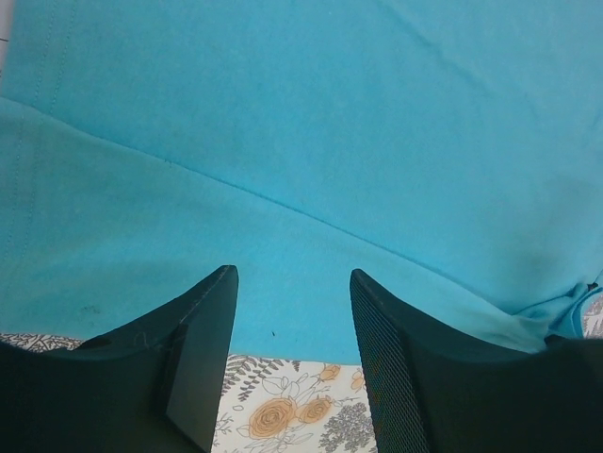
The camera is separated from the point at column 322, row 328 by 0.269 m.
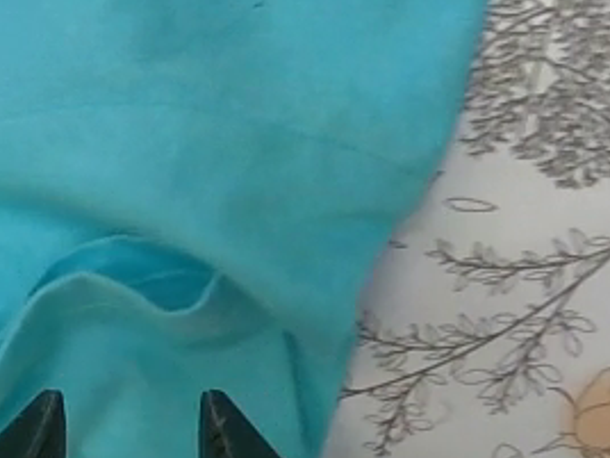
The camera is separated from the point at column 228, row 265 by 0.174 m.
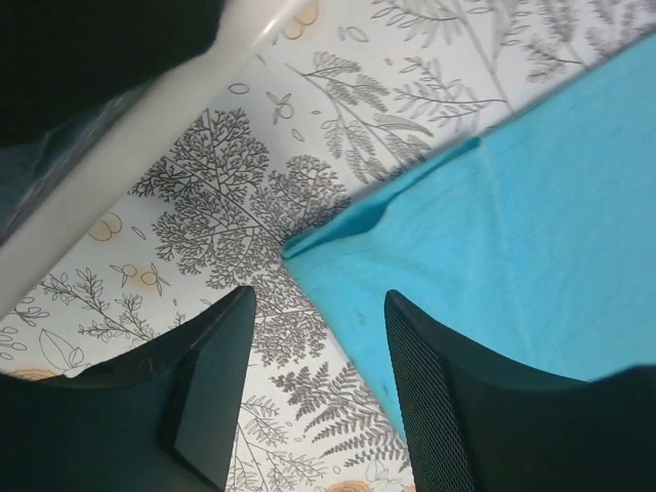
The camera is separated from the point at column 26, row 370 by 0.194 m.
